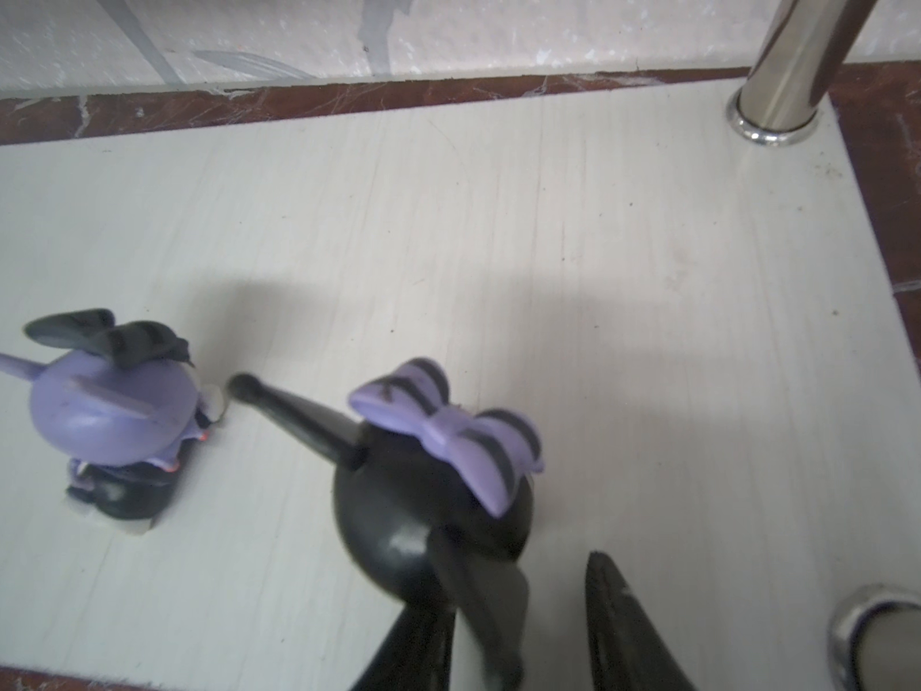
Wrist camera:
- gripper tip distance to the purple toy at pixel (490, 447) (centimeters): 5.2
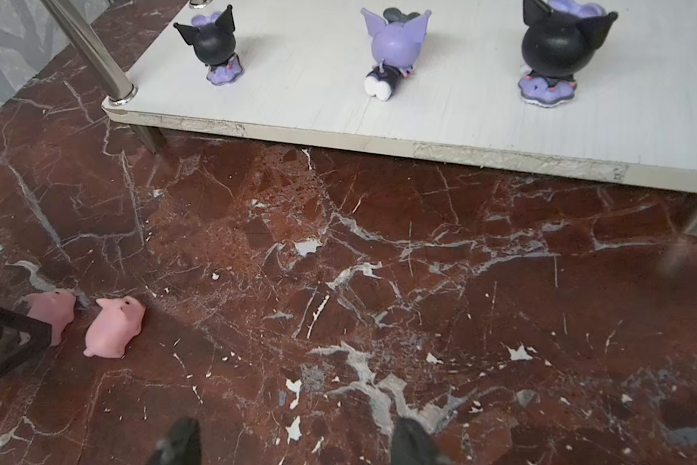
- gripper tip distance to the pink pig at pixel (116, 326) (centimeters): 24.6
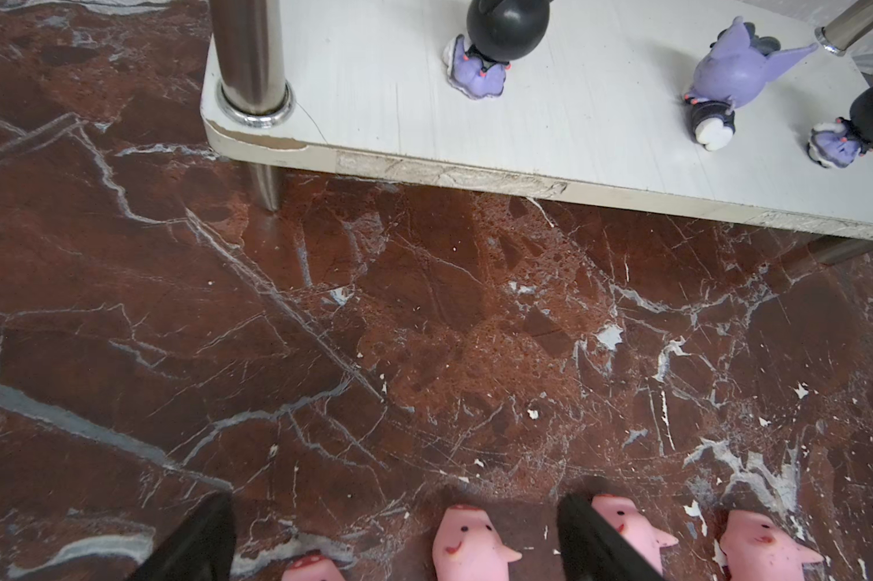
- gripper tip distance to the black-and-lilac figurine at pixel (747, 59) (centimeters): 28.2
